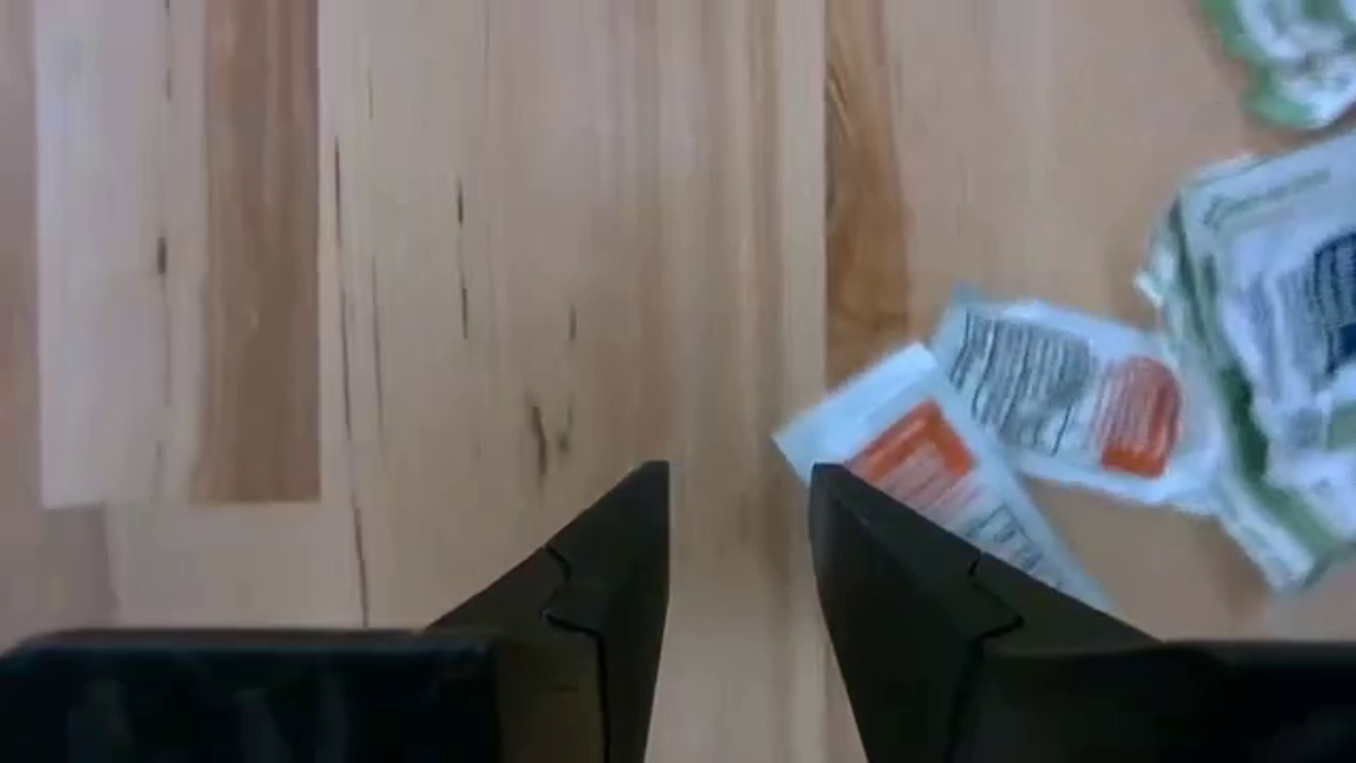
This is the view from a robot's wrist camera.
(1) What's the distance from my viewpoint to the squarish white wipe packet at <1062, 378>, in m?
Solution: about 0.127 m
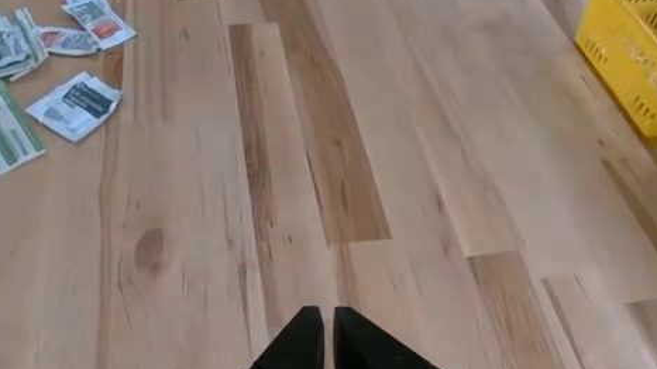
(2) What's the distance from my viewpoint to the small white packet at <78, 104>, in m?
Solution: about 0.334 m
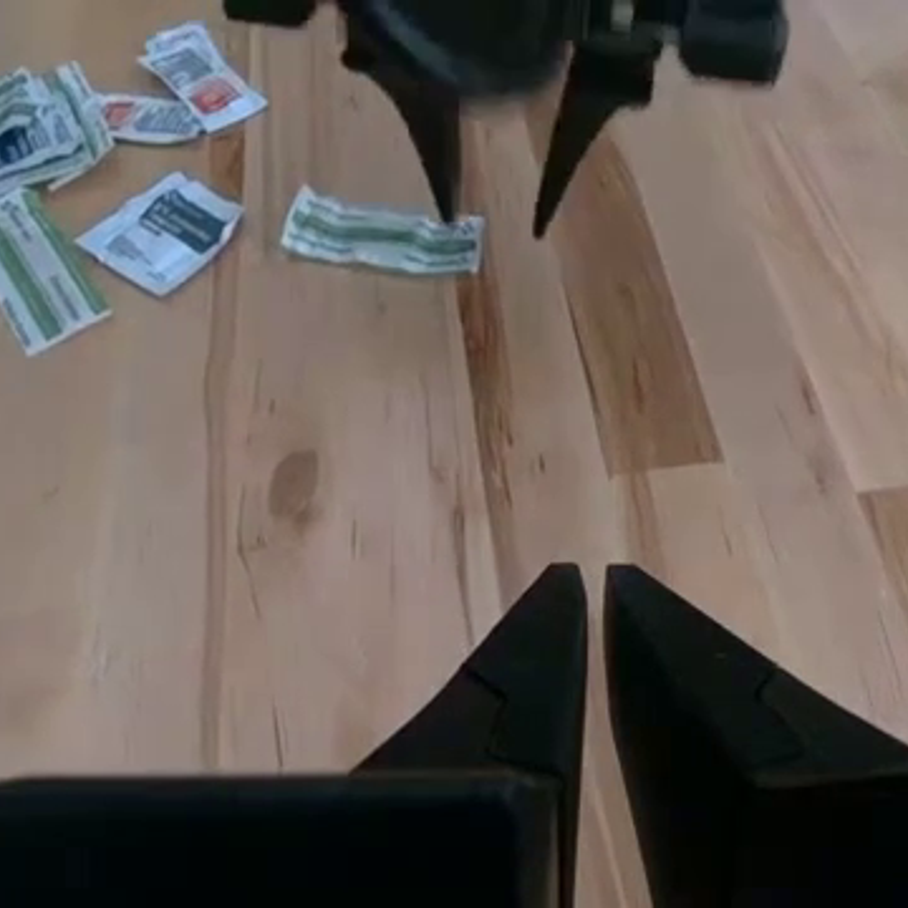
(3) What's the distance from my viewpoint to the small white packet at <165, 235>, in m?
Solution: about 0.339 m
